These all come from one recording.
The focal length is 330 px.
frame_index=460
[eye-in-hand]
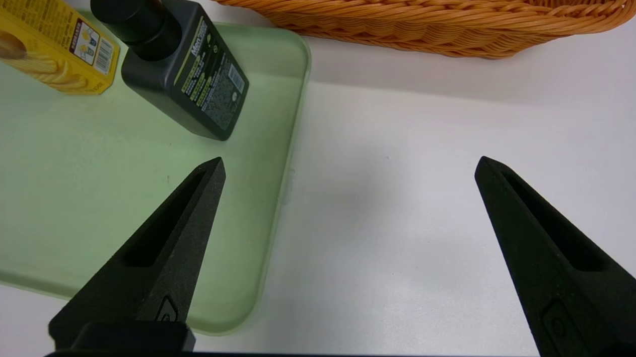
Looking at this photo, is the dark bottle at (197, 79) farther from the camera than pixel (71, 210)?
No
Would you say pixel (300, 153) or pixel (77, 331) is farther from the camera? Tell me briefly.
I think pixel (300, 153).
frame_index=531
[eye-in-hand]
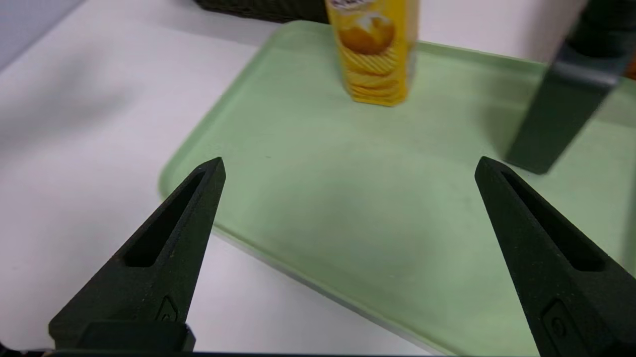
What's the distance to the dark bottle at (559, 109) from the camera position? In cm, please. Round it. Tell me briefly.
It's about 20 cm away.
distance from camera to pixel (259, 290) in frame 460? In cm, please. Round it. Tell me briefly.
The camera is 26 cm from pixel (259, 290) in frame 460.
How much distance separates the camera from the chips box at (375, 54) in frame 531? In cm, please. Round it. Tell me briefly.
Roughly 27 cm from the viewpoint.
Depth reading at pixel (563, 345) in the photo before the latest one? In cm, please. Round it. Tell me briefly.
It's 7 cm away.
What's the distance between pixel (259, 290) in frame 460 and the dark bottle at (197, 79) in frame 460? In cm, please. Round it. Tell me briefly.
I get 16 cm.
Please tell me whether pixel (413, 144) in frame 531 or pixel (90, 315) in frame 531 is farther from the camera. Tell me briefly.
Pixel (413, 144) in frame 531 is deeper.
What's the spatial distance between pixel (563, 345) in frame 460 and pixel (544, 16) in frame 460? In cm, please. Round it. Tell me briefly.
I get 21 cm.
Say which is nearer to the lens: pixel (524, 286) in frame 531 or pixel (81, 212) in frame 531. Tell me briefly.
The nearer one is pixel (524, 286) in frame 531.
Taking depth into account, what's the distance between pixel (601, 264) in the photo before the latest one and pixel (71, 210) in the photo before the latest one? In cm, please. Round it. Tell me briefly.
Somewhere around 36 cm.
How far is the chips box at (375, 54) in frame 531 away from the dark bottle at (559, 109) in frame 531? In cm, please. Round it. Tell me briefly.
The distance is about 14 cm.
